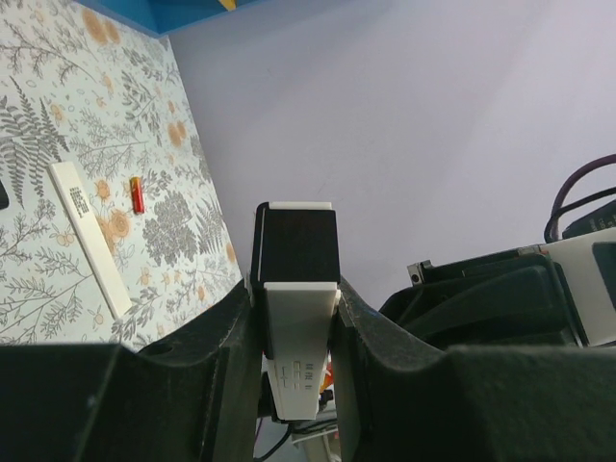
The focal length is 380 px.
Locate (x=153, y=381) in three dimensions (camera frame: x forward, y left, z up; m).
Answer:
(0.043, 0.017, -0.017)

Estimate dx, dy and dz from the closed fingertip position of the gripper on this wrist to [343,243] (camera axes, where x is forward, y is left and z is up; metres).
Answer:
(0.623, -0.088, -0.001)

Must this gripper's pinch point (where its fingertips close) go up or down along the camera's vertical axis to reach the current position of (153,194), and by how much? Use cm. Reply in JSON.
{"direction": "up", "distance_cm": 6.9}

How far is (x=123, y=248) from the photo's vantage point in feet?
1.30

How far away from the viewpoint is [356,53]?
685 millimetres

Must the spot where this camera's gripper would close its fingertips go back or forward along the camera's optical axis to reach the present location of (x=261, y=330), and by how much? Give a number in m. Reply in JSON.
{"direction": "back", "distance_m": 0.032}

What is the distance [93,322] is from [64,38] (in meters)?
0.29

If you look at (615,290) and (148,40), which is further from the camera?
(148,40)

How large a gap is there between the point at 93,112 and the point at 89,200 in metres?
0.11

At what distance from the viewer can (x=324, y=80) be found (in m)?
0.70

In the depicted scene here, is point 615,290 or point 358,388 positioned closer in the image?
point 358,388

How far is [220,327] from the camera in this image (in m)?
0.09

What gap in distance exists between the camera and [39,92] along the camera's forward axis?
329mm

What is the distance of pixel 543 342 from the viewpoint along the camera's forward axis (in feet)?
0.64

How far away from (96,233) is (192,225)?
0.743ft

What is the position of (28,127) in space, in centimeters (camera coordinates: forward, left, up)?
(30.7, 22.4, 8.8)

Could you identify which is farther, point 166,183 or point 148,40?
point 148,40

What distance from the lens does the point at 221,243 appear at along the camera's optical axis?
0.69 meters

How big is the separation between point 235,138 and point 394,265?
1.338 ft

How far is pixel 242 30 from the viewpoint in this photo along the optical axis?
691 millimetres

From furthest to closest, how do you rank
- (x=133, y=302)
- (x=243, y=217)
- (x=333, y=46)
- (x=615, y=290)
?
(x=243, y=217) > (x=333, y=46) > (x=133, y=302) > (x=615, y=290)

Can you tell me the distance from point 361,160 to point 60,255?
550 millimetres

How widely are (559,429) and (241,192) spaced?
2.471ft

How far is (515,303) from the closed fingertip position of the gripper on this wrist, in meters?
0.13

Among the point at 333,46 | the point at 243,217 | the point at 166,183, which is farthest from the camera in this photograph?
the point at 243,217

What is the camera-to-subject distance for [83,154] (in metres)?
0.37

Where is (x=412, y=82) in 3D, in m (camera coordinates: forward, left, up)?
(0.689, -0.205, 0.279)
